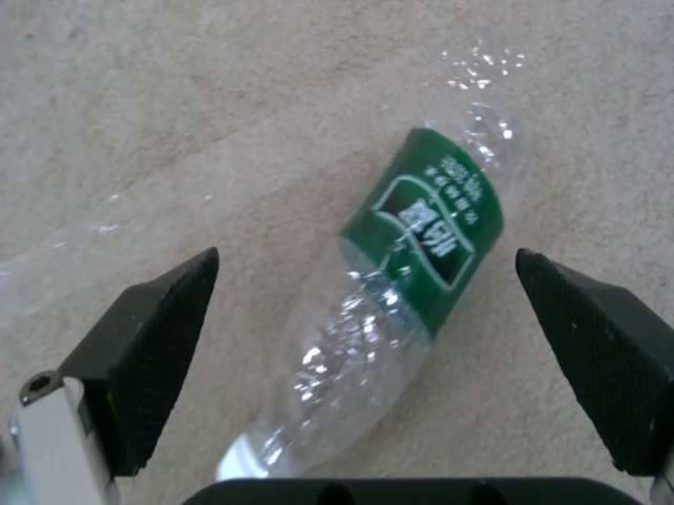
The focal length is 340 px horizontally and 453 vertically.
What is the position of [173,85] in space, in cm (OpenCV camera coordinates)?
(-11.5, -8.9, 23.8)

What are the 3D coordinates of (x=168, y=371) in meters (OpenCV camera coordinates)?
(-0.045, 0.023, 0.091)

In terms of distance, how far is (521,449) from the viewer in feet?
0.56

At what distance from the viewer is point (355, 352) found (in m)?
0.15

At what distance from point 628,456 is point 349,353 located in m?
0.10

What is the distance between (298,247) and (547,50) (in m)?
0.18

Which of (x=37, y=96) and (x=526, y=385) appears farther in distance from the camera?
(x=37, y=96)

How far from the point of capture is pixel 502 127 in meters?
0.21

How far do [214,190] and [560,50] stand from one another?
0.23m

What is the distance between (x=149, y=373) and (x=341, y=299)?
3.39 inches

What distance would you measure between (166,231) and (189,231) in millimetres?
15

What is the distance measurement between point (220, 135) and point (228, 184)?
2.8cm

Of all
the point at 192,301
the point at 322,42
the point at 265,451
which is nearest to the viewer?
the point at 192,301

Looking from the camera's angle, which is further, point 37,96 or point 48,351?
point 37,96

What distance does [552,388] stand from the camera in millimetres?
178

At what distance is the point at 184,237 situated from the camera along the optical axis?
205 millimetres

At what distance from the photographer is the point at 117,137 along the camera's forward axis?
0.755 feet

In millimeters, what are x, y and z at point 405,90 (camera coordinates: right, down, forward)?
(43, -78, 218)

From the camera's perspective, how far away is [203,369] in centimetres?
18.4

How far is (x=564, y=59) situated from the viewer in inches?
8.49

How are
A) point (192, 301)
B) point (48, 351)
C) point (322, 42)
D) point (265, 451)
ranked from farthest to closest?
point (322, 42), point (48, 351), point (265, 451), point (192, 301)

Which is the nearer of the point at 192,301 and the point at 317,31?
the point at 192,301

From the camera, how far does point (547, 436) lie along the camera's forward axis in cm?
17.1
